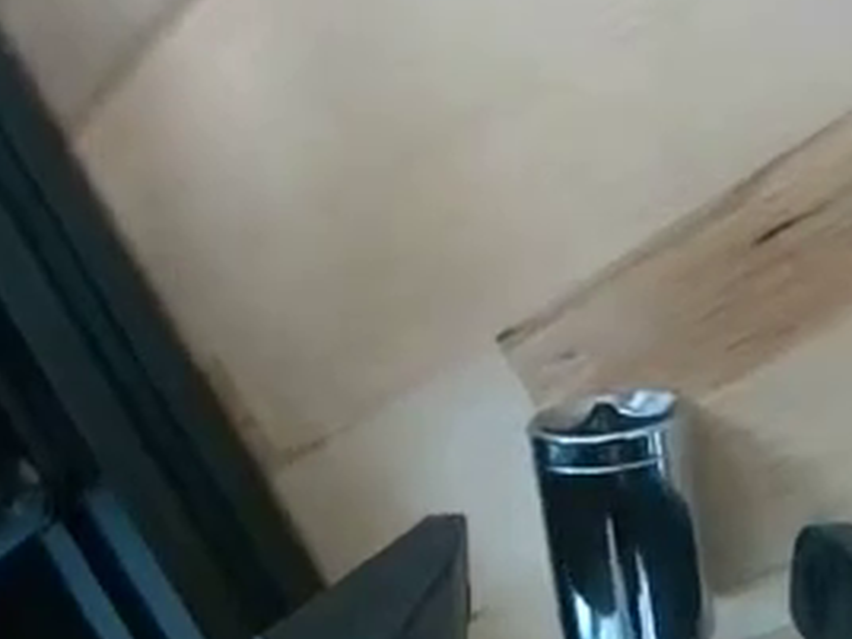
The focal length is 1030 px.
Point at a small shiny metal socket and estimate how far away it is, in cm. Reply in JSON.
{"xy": [621, 535], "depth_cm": 10.1}
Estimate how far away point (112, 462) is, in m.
0.127
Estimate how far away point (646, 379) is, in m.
0.106
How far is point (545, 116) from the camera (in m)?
0.104
